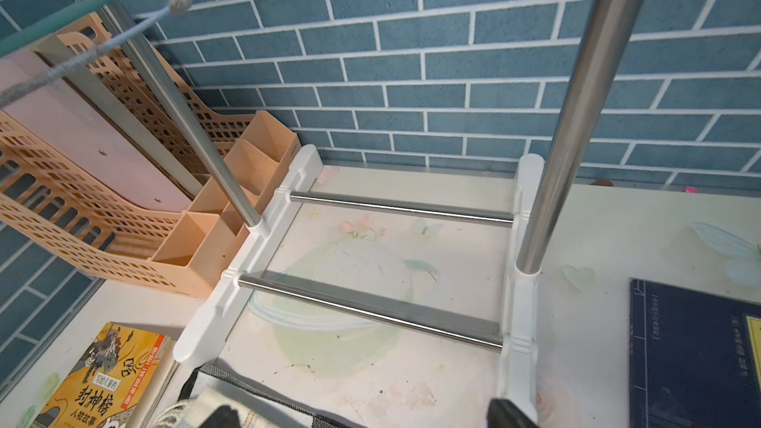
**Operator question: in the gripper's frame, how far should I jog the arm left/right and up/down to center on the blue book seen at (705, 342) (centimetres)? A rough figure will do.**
right: 34 cm; down: 13 cm

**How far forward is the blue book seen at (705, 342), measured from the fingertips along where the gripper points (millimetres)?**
166 mm

